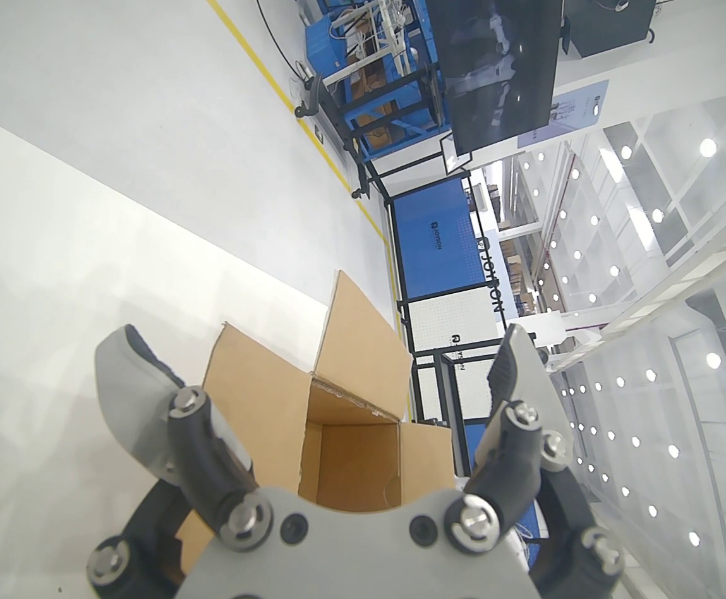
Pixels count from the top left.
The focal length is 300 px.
The depth of the spot at (541, 11) is 1.80 meters.
Between the spot at (541, 11) and the spot at (172, 538), the distance is 2.77 meters.
From the lens, the spot at (351, 5) is about 2.84 meters away.
Out of the spot at (613, 337) and the spot at (172, 538), the one further from the camera is the spot at (613, 337).
The photo places the spot at (189, 326) at a depth of 0.35 meters.
